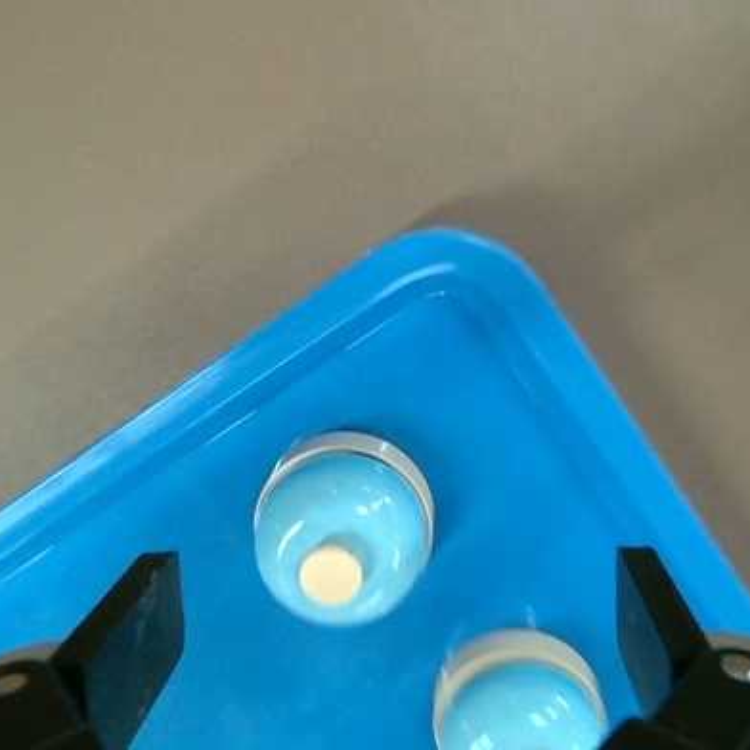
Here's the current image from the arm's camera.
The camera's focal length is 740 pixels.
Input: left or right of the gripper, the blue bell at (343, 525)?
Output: left
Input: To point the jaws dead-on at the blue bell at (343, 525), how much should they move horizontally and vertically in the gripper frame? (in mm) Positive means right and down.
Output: (-22, 21)
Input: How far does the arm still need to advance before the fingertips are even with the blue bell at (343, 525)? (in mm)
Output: 68
